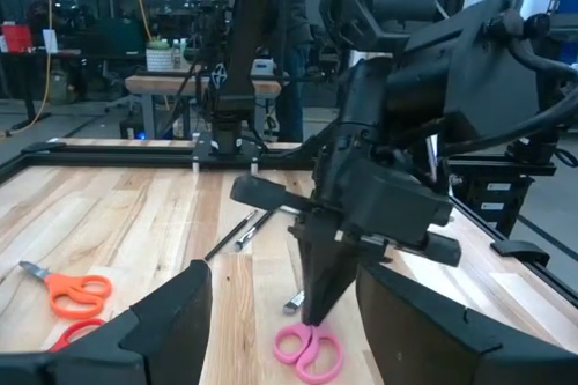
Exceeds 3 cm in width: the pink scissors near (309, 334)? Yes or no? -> yes
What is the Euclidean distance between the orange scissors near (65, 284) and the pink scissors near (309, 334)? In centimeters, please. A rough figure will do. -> ~24 cm
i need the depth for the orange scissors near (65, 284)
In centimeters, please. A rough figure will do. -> ~37 cm
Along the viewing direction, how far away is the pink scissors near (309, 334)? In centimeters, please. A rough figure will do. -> ~33 cm
